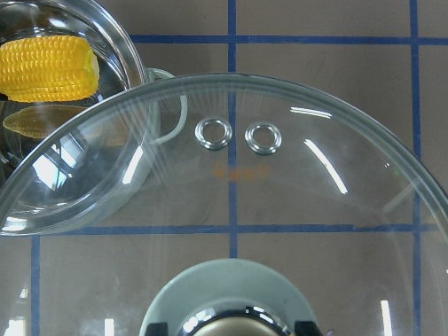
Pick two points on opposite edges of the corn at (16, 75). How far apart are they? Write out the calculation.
True size ≈ 5.0 cm
Edges: (15, 41), (17, 101)
Size in pixels = √((17 − 15)² + (101 − 41)²) = 60 px
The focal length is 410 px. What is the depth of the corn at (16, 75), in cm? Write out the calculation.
Distance = focal length × true size ÷ size in pixels = 410 × 5.0 ÷ 60 = 34.2 cm
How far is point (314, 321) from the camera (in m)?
0.154
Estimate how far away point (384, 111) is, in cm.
52.1
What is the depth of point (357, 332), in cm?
48.4
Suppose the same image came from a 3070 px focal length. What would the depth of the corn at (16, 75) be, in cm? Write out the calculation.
Distance = focal length × true size ÷ size in pixels = 3070 × 5.0 ÷ 60 = 255.8 cm
